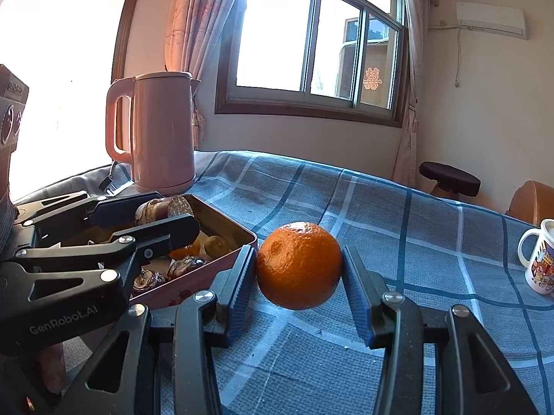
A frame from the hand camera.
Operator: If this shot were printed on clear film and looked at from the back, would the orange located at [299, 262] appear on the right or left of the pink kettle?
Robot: left
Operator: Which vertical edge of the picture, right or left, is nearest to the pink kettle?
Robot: left
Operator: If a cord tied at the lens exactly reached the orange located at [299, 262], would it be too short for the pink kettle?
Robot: yes
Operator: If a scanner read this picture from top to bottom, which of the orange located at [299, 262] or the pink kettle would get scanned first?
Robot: the pink kettle
